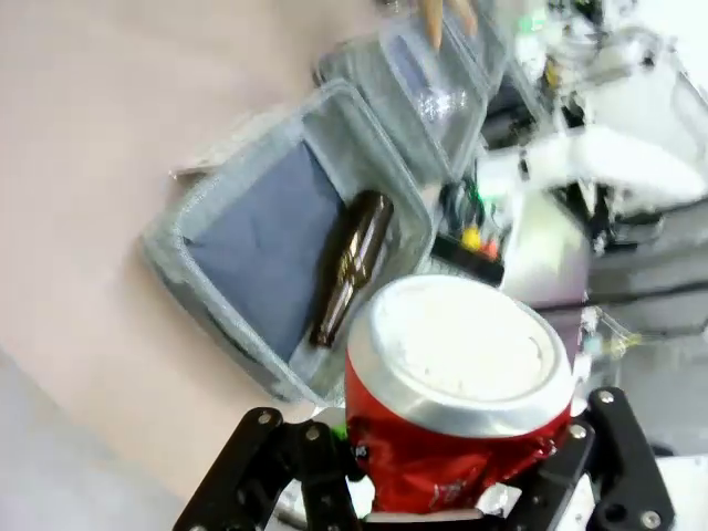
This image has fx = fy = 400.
- Distance of the spot at (314, 388) relative to the crushed red can seen at (454, 387)?
(A) 19.3 cm
(B) 33.0 cm
- (B) 33.0 cm
- Tell me if the spot at (541, 204) is farther away than the crushed red can seen at (454, 387).
(A) Yes
(B) No
- (A) Yes
- Seen from the camera, which is farther off, the spot at (341, 328) or the spot at (624, 273)?
(A) the spot at (624, 273)
(B) the spot at (341, 328)
- (A) the spot at (624, 273)
